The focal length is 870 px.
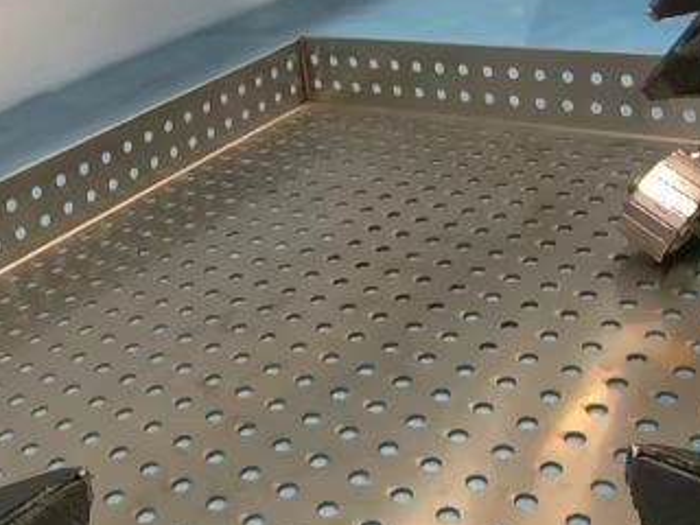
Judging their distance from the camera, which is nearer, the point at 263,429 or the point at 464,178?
the point at 263,429

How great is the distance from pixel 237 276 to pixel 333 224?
58 millimetres

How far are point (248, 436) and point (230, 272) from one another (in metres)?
0.119

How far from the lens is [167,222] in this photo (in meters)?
0.446

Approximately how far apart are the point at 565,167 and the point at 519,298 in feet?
0.417

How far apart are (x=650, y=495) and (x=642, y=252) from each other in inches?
10.77

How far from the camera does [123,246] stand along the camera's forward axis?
42.7 centimetres

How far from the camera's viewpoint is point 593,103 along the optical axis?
0.474m

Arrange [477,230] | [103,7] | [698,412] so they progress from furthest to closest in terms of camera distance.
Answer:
[103,7] > [477,230] > [698,412]

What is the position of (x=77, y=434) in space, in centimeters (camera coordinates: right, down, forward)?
(-9.7, 6.1, 29.6)

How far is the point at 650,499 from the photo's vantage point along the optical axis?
103 millimetres

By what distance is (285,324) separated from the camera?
13.52 inches

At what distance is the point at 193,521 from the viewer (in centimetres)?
25.2

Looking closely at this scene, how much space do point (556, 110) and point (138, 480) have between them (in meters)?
0.320

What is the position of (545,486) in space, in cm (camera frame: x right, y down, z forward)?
(5.7, 6.6, 25.1)

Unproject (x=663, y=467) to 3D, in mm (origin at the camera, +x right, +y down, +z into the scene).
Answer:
(36, 24, 100)

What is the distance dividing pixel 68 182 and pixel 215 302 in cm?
12.7

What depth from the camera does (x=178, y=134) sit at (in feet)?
1.620

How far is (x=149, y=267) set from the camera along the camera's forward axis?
40.2cm

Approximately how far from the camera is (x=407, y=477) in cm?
25.9

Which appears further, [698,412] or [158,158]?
[158,158]

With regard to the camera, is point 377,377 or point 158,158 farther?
point 158,158

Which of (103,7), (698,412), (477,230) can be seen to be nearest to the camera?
(698,412)
